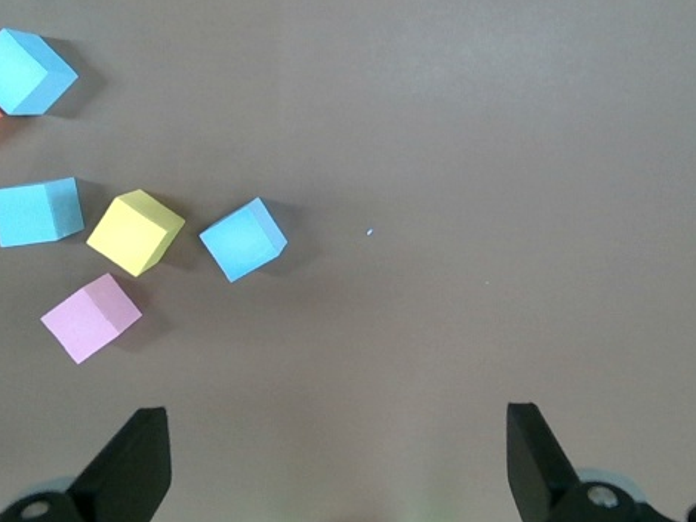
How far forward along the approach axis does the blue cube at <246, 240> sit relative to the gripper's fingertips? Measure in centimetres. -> About 42.3 centimetres
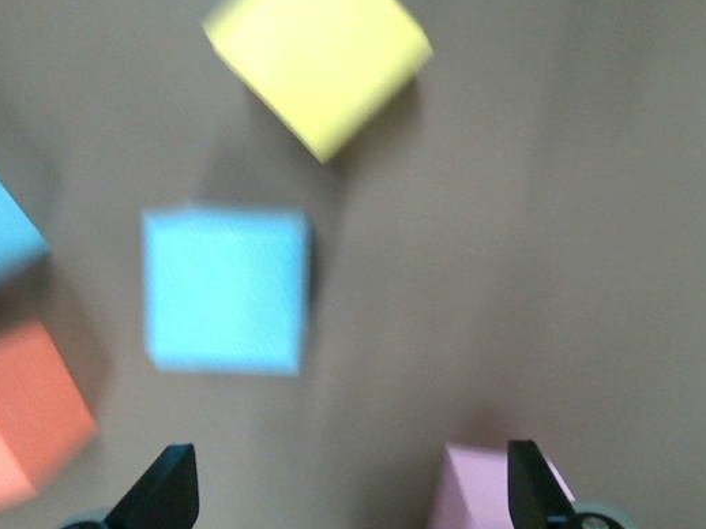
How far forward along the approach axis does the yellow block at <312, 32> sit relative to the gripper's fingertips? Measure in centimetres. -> About 5.2 centimetres
